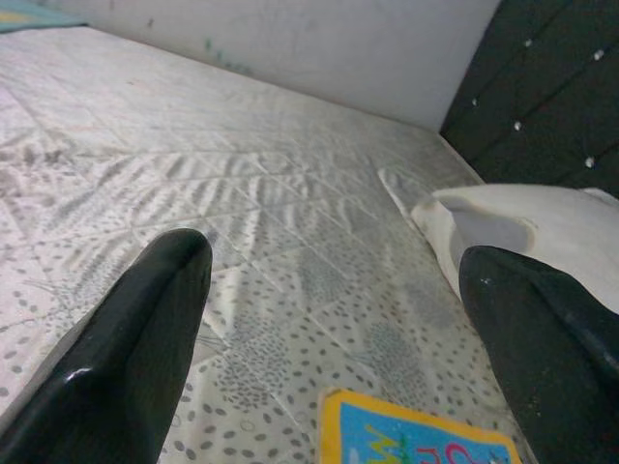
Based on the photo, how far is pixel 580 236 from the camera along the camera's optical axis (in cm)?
45.9

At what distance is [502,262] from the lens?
88 millimetres

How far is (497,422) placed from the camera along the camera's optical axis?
395 millimetres

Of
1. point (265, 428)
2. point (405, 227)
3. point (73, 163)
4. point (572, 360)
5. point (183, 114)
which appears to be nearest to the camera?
point (572, 360)

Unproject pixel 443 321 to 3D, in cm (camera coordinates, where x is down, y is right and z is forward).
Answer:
(11.7, 16.8, 50.8)

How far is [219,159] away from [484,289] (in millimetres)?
663

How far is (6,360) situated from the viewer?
0.961 ft

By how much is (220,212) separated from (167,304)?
497mm

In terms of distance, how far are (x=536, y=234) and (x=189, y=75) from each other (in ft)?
3.319

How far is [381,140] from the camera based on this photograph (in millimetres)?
1154

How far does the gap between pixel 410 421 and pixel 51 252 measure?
387 millimetres

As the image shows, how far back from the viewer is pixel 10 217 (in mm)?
422

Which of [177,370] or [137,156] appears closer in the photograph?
[177,370]

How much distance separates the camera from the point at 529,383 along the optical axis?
0.075 metres

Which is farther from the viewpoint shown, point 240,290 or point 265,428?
point 240,290

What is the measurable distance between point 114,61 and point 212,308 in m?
0.926

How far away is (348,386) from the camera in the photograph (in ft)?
1.212

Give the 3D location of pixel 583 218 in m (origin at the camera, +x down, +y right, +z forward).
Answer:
(-0.015, 0.338, 0.490)

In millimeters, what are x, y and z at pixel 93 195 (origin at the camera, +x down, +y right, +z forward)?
(-45, -283, 500)

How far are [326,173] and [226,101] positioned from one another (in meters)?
0.390

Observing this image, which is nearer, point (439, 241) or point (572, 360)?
point (572, 360)

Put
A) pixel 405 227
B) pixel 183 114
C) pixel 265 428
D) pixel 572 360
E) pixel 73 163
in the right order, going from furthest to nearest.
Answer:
pixel 183 114 → pixel 405 227 → pixel 73 163 → pixel 265 428 → pixel 572 360

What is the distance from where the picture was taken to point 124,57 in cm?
109.4
